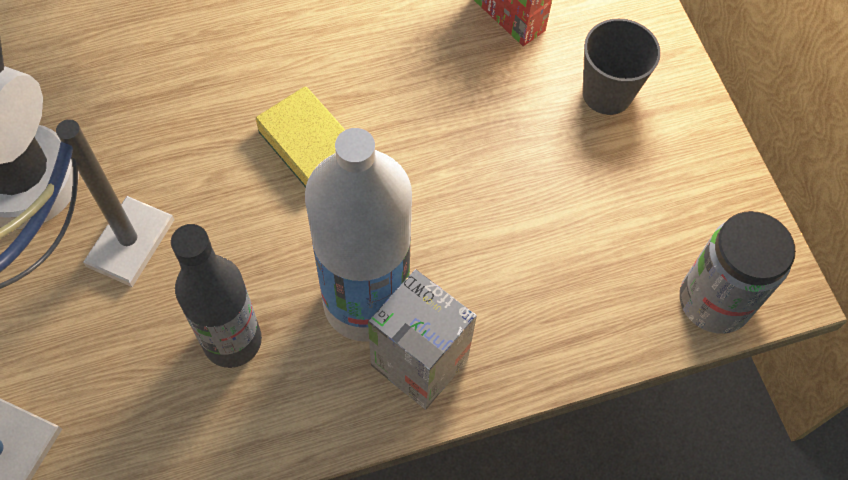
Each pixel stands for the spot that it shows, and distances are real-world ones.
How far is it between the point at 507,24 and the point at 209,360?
0.516 metres

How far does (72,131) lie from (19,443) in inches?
12.25

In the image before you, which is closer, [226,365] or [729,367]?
[226,365]

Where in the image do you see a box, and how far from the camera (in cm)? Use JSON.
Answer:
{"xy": [420, 338], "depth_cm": 88.4}

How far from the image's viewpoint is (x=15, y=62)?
1149 millimetres

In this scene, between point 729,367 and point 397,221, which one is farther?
point 729,367

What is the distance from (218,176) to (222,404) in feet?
0.842

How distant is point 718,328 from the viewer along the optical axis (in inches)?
39.73

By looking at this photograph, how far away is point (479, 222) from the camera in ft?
3.529

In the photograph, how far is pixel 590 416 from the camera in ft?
5.603

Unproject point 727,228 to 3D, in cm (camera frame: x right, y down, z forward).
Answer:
(28.0, -1.1, 92.6)

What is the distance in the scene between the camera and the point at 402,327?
2.912 ft

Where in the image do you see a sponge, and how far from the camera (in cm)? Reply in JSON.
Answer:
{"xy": [300, 132], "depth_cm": 108.4}

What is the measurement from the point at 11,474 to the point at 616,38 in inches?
30.12

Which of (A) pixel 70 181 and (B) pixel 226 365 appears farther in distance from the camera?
(A) pixel 70 181

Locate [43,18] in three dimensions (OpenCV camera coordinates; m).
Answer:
(-0.447, -0.260, 1.177)

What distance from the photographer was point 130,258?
103.1cm

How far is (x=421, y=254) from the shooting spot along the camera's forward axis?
105.7cm

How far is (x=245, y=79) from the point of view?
114.7 cm
